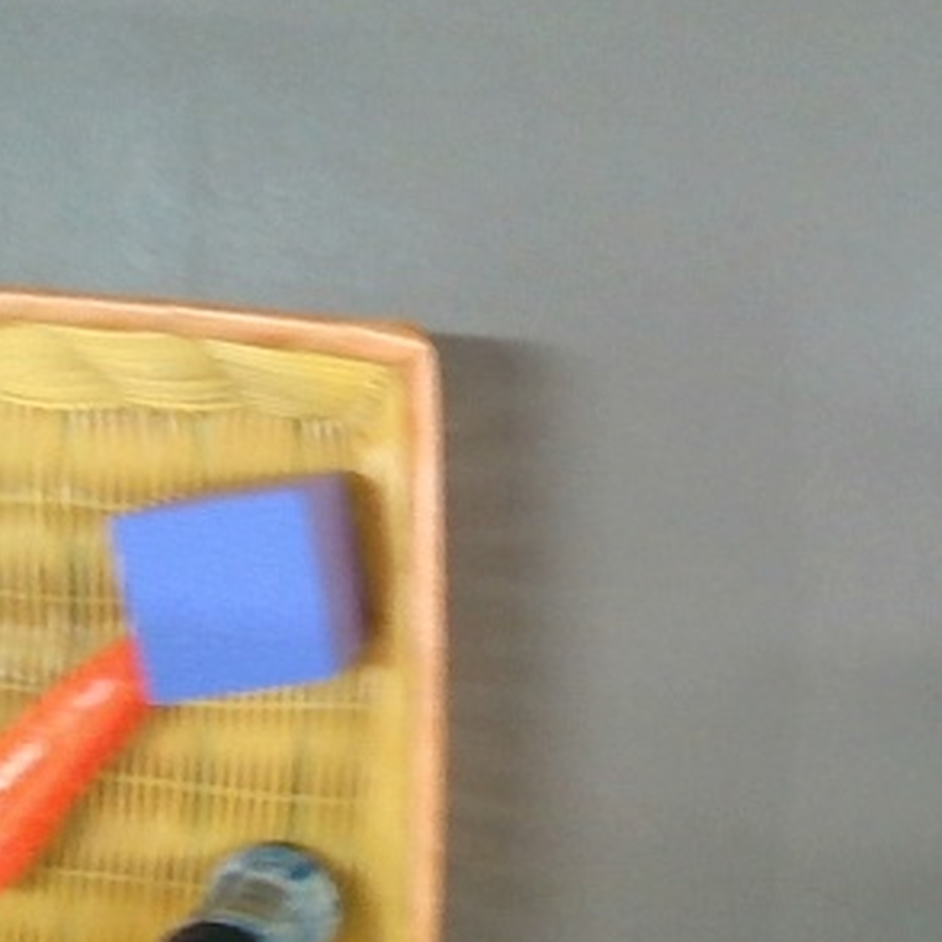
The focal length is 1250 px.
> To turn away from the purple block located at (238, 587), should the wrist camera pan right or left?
right
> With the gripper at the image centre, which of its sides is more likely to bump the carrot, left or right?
left
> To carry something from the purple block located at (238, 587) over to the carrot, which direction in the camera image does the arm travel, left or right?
left
